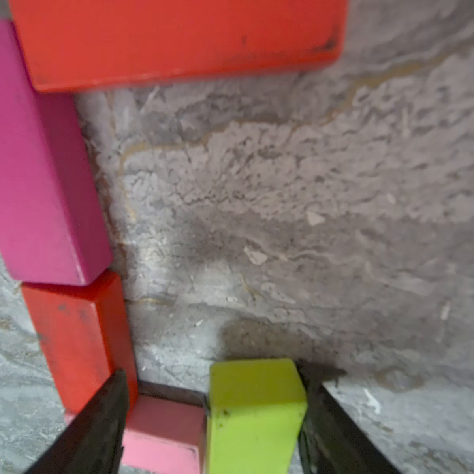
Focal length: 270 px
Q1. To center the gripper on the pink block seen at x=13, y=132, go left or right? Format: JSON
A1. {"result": "left"}

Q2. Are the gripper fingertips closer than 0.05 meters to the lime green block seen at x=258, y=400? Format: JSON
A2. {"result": true}

